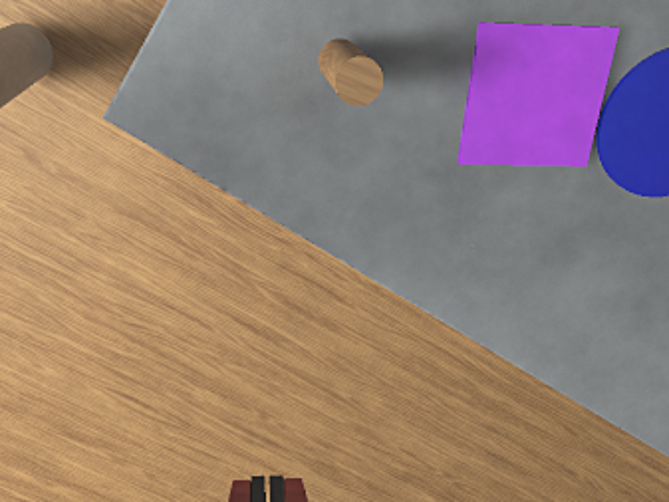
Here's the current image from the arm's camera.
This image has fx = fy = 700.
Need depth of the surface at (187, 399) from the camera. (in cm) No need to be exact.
141
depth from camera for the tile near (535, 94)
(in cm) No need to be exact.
46
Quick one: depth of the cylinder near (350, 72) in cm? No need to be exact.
37
